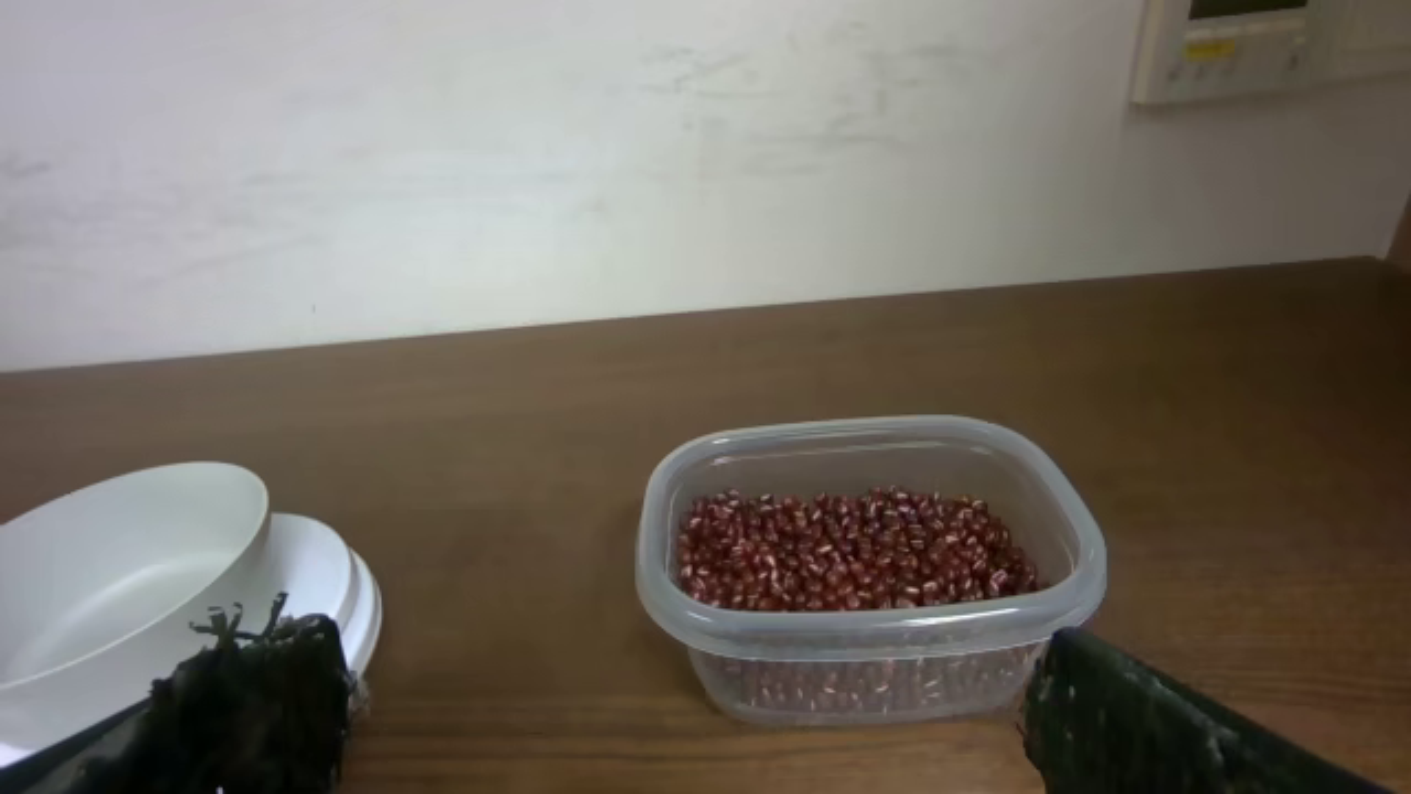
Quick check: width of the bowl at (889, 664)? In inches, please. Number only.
6.1
